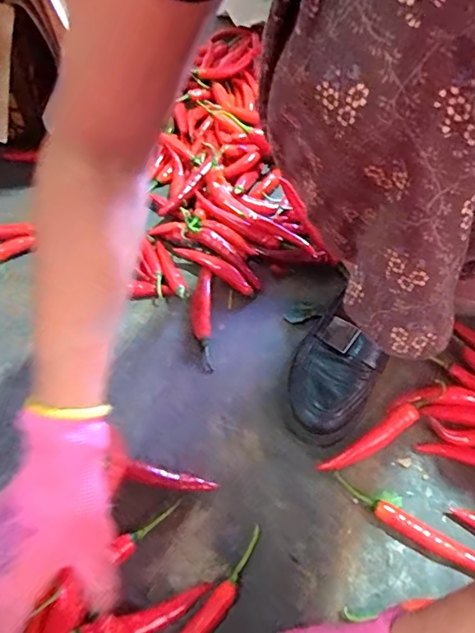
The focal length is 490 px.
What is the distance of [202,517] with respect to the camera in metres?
0.449

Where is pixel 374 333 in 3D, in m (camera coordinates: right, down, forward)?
(0.071, 0.009, 0.254)

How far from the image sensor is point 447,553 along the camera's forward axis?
43.6 cm

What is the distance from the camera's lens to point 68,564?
1.093 feet

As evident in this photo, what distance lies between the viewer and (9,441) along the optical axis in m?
0.483

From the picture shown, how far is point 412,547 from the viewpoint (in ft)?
1.470

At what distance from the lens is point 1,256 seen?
0.611 meters

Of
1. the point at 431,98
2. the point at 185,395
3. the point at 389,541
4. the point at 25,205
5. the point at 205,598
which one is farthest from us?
the point at 25,205

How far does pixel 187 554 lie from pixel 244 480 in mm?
82

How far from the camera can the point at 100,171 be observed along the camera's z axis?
31.2cm

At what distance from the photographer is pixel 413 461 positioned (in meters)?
0.490

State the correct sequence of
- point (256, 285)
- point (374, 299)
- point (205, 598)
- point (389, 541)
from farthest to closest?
point (256, 285), point (389, 541), point (205, 598), point (374, 299)

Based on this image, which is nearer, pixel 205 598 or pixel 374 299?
pixel 374 299

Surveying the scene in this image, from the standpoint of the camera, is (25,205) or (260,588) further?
(25,205)

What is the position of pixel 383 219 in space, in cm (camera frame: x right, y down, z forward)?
(6.8, -4.5, 22.8)

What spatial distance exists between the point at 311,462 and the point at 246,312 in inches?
7.67

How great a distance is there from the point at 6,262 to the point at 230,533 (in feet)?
1.374

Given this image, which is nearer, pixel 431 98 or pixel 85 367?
pixel 431 98

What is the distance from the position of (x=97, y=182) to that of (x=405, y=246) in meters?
0.199

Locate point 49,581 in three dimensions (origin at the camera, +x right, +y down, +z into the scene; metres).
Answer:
(-0.126, 0.178, 0.330)

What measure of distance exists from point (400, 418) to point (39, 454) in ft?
1.139

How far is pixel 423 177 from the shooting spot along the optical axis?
7.31 inches

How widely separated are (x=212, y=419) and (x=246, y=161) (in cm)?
37.7
